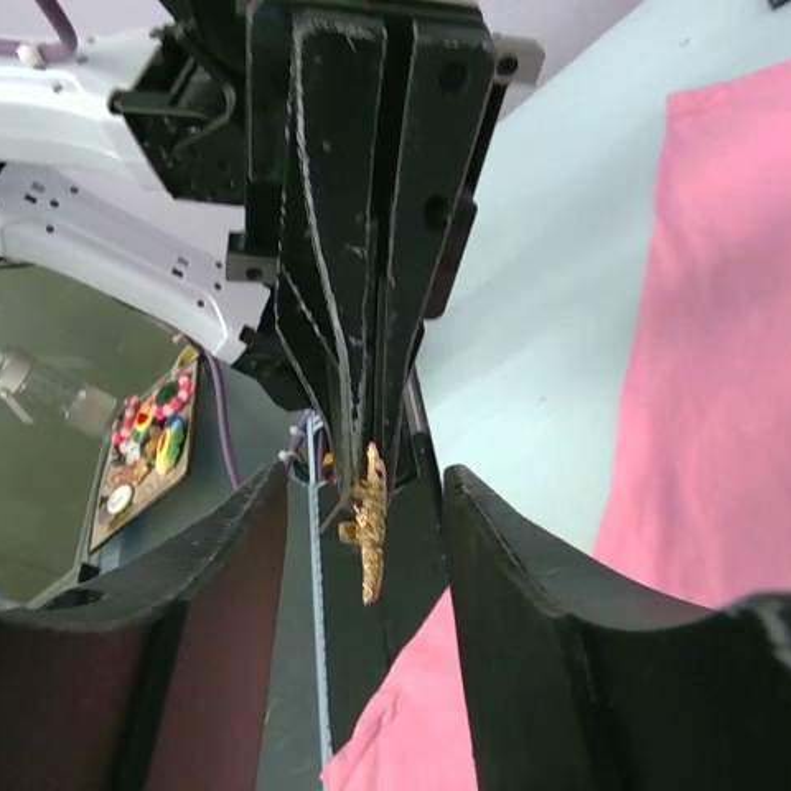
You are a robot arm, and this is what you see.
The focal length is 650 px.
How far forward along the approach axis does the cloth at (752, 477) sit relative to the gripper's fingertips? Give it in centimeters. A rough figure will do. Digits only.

10

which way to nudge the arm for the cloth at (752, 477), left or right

right

